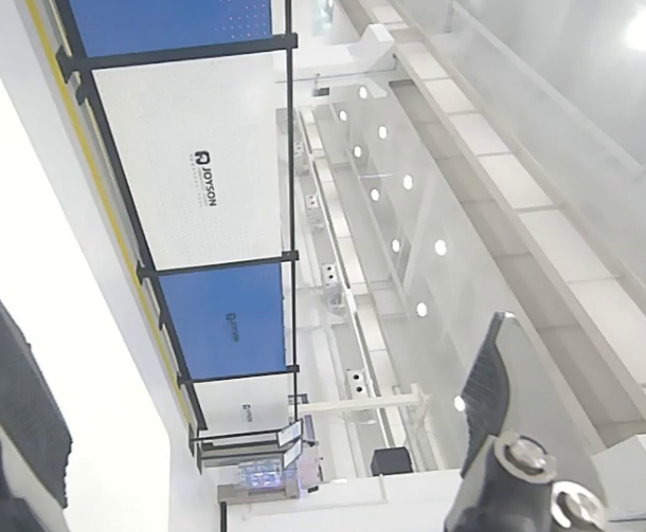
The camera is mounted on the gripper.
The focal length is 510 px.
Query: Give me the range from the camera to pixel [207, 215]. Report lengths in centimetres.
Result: Estimated at 266.5 centimetres.
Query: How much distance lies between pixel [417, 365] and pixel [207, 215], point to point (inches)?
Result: Around 170.9 inches, point to point.
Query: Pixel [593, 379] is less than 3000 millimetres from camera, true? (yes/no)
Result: No
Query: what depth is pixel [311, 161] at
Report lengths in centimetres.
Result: Roughly 737.4 centimetres.
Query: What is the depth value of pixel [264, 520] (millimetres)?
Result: Around 4418 millimetres.
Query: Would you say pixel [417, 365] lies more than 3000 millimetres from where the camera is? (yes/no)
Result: Yes
